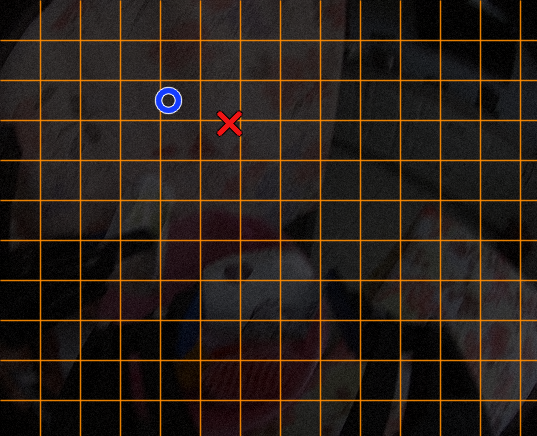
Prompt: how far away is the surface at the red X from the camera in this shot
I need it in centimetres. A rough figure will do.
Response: 28cm.

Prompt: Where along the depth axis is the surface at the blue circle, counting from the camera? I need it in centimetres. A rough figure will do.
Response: 21cm.

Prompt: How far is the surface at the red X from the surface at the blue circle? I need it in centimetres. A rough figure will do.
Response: 10cm.

